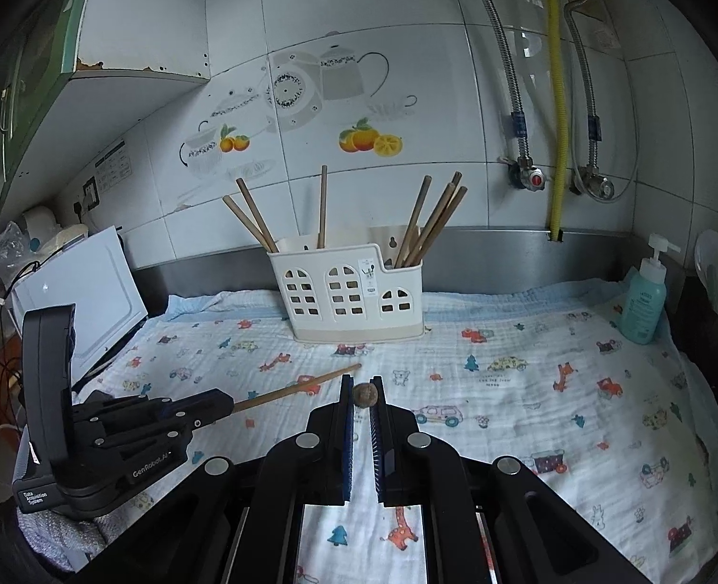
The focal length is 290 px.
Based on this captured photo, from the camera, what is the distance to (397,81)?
36.7cm

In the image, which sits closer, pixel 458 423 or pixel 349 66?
pixel 458 423

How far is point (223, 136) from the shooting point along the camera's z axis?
445 mm

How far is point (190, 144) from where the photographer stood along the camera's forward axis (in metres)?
0.457

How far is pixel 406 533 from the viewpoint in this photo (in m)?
0.166

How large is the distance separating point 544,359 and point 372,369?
0.220 metres

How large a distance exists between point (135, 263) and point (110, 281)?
163 mm

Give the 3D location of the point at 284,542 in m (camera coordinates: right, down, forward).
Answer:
(-0.015, 0.049, 0.040)

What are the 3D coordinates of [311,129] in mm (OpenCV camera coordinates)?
(-78, -268, 425)

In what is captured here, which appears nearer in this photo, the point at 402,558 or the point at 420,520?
the point at 402,558

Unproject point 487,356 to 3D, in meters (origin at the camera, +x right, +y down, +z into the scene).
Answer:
(0.161, 0.079, 0.333)

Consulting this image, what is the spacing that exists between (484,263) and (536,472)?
13.39 inches

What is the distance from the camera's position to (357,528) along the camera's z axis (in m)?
0.175

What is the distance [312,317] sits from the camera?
1.309 ft

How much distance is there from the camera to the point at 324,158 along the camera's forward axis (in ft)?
1.462

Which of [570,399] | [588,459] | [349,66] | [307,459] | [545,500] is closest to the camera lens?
[545,500]

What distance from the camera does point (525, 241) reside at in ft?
1.378

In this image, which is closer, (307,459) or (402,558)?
(307,459)

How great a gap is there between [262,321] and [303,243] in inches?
6.69

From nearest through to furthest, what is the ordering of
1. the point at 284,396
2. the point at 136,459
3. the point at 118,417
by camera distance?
the point at 136,459 < the point at 118,417 < the point at 284,396

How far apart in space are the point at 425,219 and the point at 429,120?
164mm

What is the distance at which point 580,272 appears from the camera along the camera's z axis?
418mm

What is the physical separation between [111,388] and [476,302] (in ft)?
2.142
